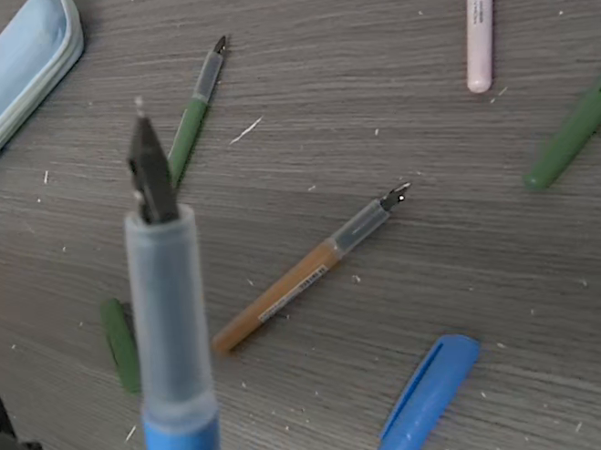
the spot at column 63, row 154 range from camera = 45cm
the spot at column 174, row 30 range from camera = 42cm
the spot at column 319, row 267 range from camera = 30cm
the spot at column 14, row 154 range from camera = 49cm
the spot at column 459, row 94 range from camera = 30cm
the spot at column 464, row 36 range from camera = 30cm
